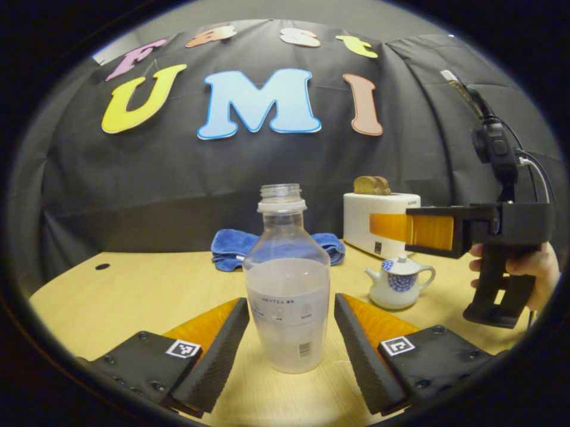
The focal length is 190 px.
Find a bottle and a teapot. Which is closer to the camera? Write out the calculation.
Bottle: pixel (287, 261), depth ≈ 11.8 cm
Teapot: pixel (395, 289), depth ≈ 21.1 cm
Depths: 11.8 < 21.1
Answer: bottle
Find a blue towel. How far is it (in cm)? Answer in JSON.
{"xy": [234, 242], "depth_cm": 48.5}
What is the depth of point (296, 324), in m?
0.12
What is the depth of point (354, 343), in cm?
8.1
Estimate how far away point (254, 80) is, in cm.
44.9
